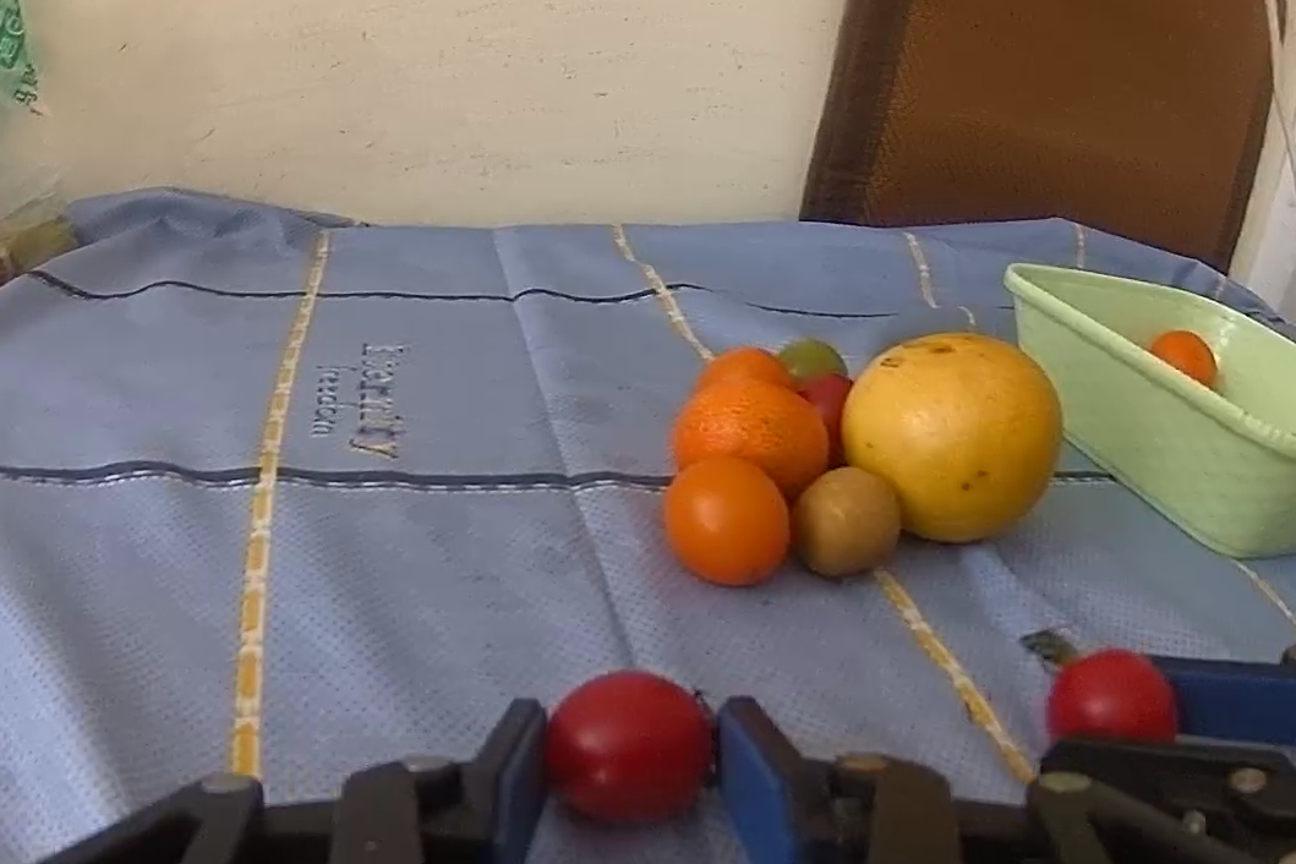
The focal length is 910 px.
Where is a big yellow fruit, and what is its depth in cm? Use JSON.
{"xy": [952, 416], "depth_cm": 22.3}
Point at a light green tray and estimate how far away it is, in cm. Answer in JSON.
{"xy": [1285, 460], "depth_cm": 23.7}
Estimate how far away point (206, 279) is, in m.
0.363
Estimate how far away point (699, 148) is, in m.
0.475
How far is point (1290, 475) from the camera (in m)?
0.240
